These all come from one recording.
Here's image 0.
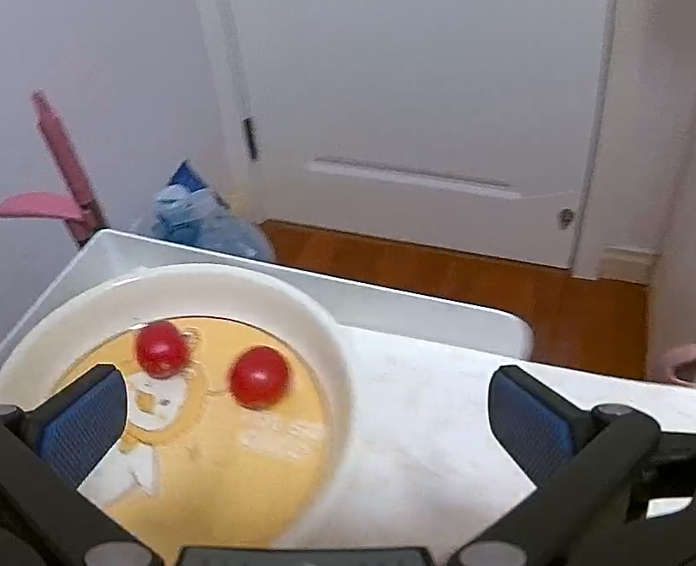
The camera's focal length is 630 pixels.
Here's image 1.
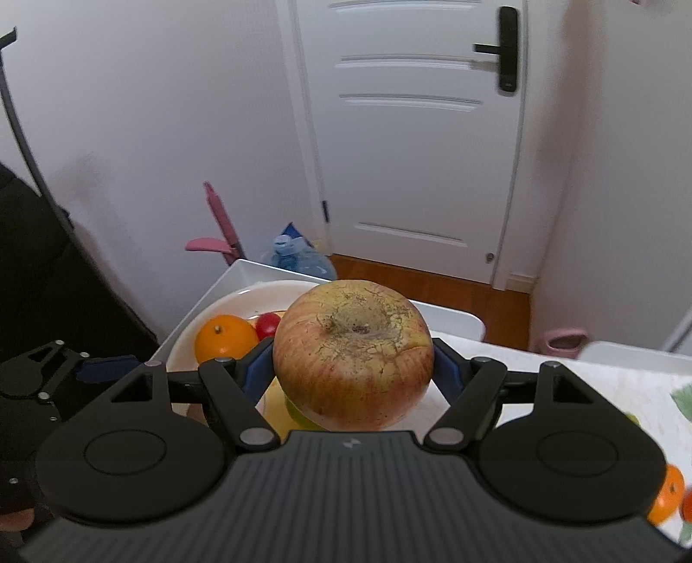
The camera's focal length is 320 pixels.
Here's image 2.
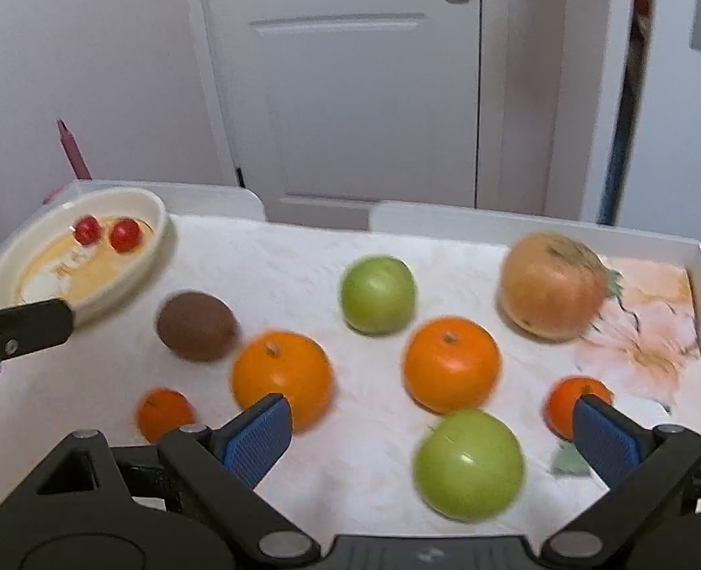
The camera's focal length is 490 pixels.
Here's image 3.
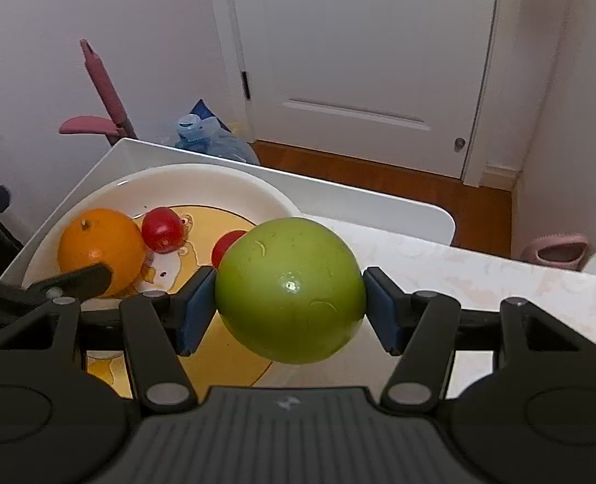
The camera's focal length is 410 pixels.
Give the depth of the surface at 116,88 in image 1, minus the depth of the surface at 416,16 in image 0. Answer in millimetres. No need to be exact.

-618

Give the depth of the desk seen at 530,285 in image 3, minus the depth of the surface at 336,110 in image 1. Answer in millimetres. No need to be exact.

-825

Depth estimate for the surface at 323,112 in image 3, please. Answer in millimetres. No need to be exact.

1297

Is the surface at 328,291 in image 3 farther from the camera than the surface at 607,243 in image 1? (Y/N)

N

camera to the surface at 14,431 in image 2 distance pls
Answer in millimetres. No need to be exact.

305

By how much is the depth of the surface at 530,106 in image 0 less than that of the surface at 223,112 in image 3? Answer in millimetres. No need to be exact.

184

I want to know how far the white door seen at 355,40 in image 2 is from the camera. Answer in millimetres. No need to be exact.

1156

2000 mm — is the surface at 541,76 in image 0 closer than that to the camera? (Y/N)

Y

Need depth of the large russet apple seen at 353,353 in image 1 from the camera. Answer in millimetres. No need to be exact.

103

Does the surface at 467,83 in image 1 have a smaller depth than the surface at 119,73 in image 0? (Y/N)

Y

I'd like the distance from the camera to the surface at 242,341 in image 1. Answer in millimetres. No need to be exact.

257

